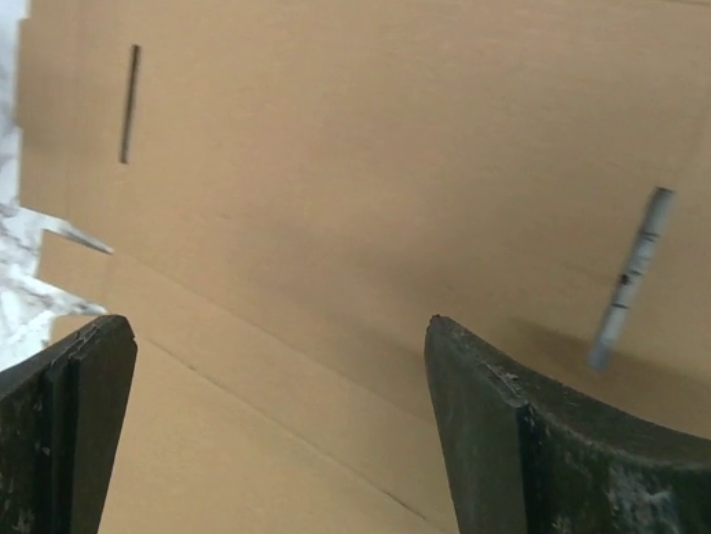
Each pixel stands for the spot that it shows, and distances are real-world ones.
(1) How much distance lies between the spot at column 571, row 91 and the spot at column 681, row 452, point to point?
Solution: The distance is about 11.6 cm.
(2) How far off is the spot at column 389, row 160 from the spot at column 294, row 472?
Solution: They're about 12.0 cm apart.
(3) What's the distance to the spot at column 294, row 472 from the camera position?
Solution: The camera is 22.3 cm from the spot at column 294, row 472.
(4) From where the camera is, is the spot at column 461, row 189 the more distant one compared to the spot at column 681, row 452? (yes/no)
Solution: yes
